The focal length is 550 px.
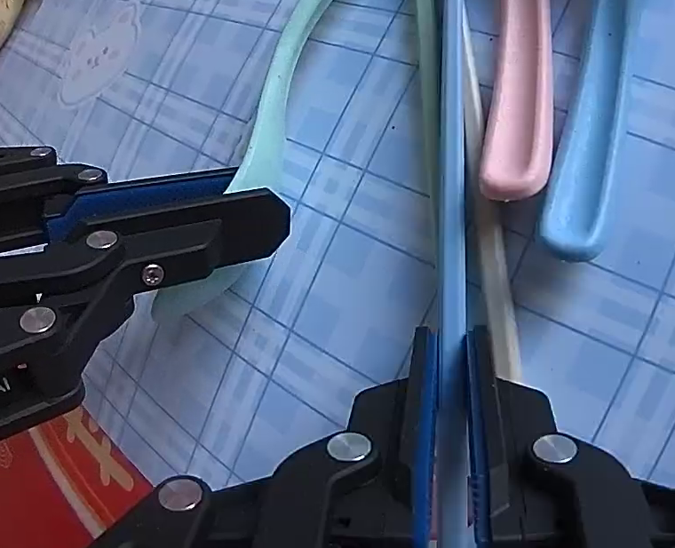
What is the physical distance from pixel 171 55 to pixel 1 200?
0.11 m

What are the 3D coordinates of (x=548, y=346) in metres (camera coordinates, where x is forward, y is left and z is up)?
(0.121, -0.049, -0.018)

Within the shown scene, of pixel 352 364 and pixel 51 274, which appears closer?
pixel 51 274

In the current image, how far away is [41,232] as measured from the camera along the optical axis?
136 millimetres

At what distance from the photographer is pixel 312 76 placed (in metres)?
0.17

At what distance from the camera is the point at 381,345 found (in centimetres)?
14.3

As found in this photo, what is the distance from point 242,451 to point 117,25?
207mm

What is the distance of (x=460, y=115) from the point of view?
5.20 inches

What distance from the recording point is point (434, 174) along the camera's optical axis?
139 mm

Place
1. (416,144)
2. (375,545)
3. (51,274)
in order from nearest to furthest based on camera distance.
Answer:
(375,545) < (51,274) < (416,144)

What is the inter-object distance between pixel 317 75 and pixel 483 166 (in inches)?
2.88

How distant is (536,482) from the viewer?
7.6 cm

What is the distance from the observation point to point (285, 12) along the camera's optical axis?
0.18 metres

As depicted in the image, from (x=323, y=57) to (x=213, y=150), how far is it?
0.05m

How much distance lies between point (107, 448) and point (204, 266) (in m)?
0.12

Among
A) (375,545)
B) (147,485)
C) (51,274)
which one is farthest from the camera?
(147,485)

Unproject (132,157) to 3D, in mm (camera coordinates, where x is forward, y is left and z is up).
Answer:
(208, 85, 44)

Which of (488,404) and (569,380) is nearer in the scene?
(488,404)

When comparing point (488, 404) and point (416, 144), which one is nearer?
point (488, 404)

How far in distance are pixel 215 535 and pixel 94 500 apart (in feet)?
0.52

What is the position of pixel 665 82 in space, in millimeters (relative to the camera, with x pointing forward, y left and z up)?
(112, -81, 47)

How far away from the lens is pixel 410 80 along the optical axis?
15.0 centimetres

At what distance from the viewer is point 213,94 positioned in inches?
7.49
